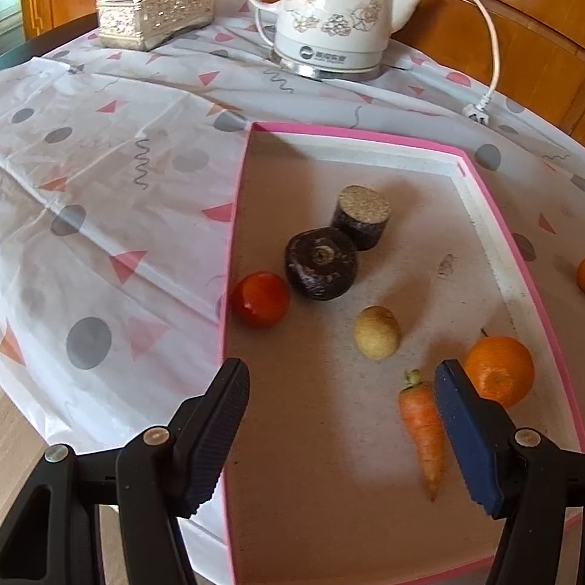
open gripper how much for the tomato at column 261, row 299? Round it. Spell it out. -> One inch.
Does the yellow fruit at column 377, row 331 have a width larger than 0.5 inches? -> Yes.
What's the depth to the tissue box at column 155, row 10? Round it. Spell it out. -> Fourteen inches.
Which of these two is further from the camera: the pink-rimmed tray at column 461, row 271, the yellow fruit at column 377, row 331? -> The pink-rimmed tray.
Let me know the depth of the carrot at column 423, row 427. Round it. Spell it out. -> Six inches.
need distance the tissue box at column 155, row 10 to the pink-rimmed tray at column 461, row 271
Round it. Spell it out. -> Twenty inches.
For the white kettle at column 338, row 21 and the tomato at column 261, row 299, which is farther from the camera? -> The white kettle.
